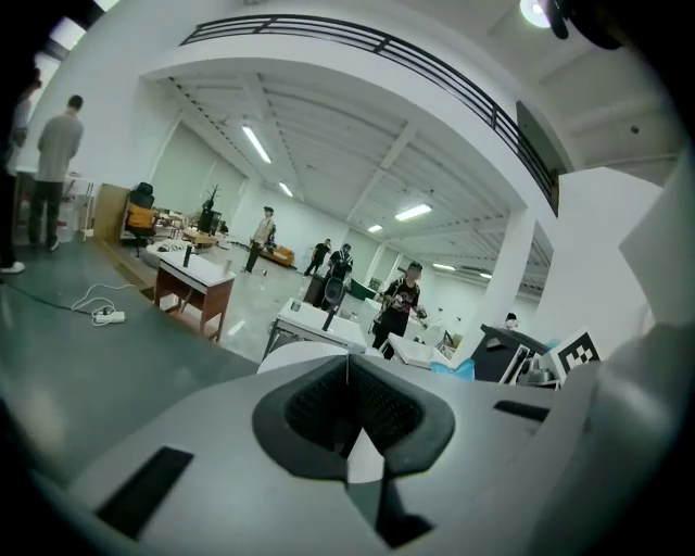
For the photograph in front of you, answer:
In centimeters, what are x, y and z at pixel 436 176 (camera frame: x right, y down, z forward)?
(134.0, -149.0, 206.3)

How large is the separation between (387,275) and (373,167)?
3.745m

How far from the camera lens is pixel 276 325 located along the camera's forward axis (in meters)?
1.112

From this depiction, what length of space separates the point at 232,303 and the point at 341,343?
6.803 ft

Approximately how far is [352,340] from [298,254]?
14.972 feet

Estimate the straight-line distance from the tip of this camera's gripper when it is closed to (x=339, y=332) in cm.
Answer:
119.7

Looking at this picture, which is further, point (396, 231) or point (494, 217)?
point (396, 231)

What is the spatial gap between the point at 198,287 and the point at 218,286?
0.571 ft

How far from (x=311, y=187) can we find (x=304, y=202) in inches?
21.54

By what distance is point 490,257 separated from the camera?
3703 millimetres

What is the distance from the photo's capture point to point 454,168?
170.9 cm

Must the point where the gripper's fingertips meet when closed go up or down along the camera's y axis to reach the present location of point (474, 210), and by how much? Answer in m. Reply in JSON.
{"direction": "up", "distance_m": 1.189}

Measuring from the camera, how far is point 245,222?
190.34 inches

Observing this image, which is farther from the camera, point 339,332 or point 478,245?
point 478,245

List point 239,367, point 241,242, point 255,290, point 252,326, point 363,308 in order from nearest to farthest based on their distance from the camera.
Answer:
point 239,367 → point 252,326 → point 255,290 → point 363,308 → point 241,242

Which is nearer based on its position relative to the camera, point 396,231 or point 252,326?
point 252,326

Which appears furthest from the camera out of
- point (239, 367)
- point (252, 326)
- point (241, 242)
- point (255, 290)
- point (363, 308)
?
point (241, 242)

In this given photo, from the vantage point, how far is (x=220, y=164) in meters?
3.345

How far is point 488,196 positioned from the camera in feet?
5.870

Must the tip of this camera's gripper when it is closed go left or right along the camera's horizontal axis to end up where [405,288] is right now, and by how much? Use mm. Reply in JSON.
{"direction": "right", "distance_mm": 787}

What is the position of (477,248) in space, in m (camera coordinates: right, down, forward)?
(3.404, -0.725, 3.593)

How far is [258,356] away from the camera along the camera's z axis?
1.581 metres

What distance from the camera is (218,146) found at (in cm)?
285.0

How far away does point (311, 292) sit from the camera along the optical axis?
3.438 meters

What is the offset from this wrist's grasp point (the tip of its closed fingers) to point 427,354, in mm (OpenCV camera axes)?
(820, 753, 1382)

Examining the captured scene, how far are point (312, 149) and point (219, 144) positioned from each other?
2.694 m

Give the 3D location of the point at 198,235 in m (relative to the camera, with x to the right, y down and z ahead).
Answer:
(-3.815, -1.055, 3.333)
